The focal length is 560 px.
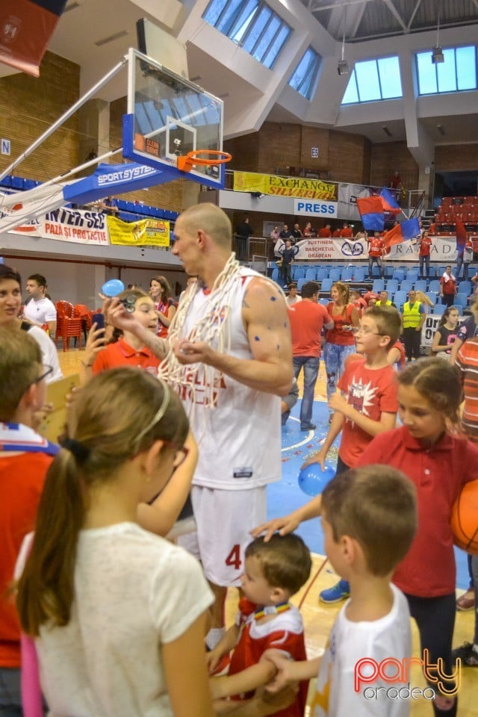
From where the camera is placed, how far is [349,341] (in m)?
8.01

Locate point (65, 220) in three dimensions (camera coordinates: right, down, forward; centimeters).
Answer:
(-498, -395, 1593)

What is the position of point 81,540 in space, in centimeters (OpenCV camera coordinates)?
(-33, 38, 117)

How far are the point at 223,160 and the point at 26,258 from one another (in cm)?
1300

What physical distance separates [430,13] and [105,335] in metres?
25.9

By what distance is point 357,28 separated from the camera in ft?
79.5

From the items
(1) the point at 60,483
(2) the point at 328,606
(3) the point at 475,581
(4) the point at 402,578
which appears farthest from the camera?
(2) the point at 328,606

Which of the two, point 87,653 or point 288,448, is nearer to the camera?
point 87,653

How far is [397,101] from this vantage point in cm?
2473

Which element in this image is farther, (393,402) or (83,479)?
(393,402)

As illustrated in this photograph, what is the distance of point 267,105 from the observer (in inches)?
827

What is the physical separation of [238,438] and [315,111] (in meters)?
25.8

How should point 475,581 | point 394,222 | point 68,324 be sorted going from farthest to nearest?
point 394,222 → point 68,324 → point 475,581

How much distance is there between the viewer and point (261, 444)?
8.27ft

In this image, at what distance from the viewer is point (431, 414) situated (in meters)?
2.06

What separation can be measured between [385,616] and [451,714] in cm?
107

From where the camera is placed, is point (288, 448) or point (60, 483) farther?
point (288, 448)

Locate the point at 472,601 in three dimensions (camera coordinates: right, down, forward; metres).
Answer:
(1.42, 1.48, 3.38)

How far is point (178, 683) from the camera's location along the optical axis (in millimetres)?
1170

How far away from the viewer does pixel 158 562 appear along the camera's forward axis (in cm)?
114

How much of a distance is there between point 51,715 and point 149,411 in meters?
0.76

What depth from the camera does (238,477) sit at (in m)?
2.47

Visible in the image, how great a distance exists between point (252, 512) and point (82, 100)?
6542 mm
